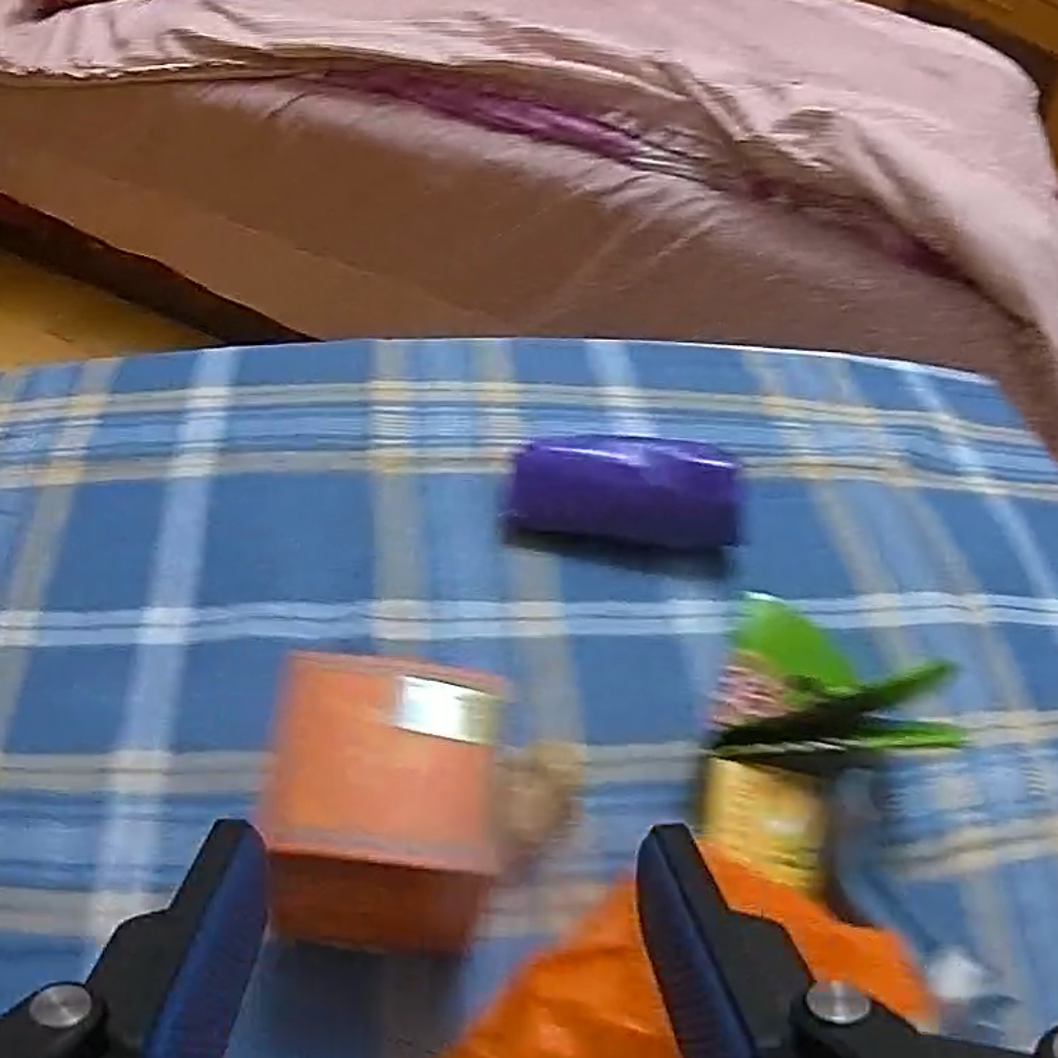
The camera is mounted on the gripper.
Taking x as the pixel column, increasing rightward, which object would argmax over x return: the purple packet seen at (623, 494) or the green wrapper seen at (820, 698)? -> The green wrapper
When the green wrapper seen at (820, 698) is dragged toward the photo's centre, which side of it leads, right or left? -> Left
